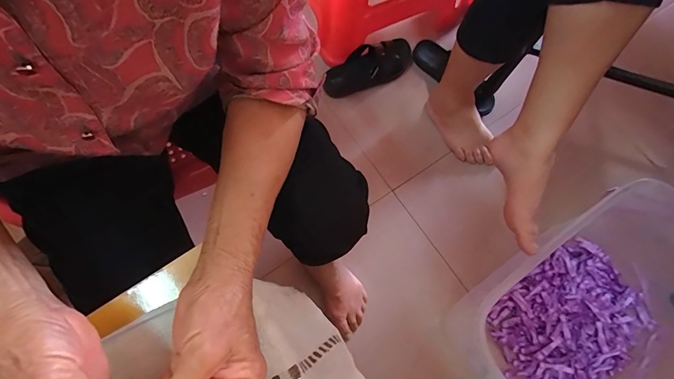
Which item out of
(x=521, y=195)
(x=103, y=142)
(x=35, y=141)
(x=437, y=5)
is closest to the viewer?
(x=35, y=141)

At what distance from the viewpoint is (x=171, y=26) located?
268 mm

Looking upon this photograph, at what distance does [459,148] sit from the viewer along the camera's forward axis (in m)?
0.89

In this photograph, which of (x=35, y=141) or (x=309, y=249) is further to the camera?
(x=309, y=249)

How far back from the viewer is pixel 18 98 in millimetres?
277

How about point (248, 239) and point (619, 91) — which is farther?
point (619, 91)

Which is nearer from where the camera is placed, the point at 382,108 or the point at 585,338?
the point at 585,338

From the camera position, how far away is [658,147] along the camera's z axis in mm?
931

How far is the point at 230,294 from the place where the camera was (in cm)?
27.3

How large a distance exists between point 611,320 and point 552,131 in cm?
46.9

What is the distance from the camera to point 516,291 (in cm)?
80.2

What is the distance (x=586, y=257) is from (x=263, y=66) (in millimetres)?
821

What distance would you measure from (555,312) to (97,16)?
886 millimetres

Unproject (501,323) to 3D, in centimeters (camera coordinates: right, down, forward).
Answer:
(34.9, 28.6, 78.6)

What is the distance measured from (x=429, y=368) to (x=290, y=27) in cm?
73.1

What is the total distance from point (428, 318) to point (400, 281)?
0.10 metres

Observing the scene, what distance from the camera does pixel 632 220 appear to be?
34.14 inches

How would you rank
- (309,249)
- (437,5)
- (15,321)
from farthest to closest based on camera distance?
(437,5)
(309,249)
(15,321)

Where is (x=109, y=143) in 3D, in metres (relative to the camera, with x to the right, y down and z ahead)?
(-0.209, -0.042, 0.341)

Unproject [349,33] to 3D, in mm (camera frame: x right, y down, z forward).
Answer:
(30, -369, 876)

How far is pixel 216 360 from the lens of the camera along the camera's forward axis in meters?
0.25

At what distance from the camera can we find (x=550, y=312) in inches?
30.32

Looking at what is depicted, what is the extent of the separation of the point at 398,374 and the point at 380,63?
73.1 cm
